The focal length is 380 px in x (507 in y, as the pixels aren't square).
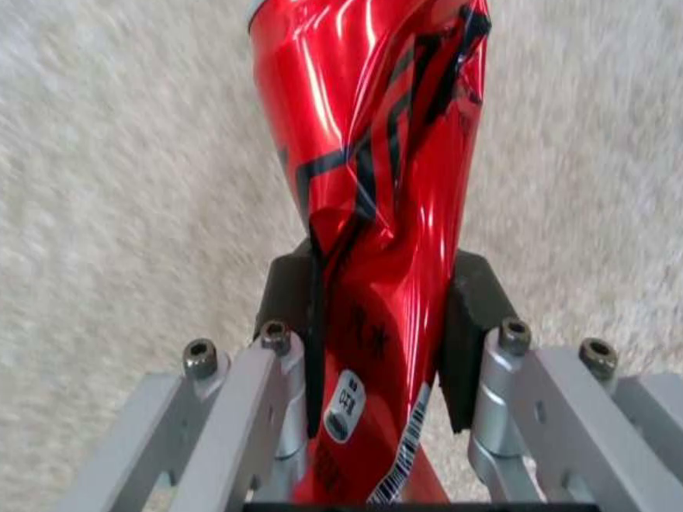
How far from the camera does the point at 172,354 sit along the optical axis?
0.210m

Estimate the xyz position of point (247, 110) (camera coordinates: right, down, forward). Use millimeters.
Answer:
(-53, -61, 213)

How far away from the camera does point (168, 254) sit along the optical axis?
8.26 inches

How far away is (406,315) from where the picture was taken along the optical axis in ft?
0.309

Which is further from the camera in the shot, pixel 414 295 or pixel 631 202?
pixel 631 202

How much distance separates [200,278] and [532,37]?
21.9cm

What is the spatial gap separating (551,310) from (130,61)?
10.37 inches

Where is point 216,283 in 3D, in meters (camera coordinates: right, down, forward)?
(-0.070, 0.012, 0.211)

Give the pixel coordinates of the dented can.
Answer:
(376,172)

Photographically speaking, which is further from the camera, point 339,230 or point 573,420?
point 339,230

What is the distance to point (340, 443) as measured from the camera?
10.2 cm

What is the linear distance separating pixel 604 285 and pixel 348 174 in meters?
0.206

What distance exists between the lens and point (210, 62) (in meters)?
0.212

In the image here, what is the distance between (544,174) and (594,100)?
4.6 centimetres

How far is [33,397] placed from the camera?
205mm

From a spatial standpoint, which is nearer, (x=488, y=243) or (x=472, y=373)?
(x=472, y=373)

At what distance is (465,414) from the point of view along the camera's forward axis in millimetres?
96

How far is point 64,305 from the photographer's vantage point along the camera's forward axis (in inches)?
8.12
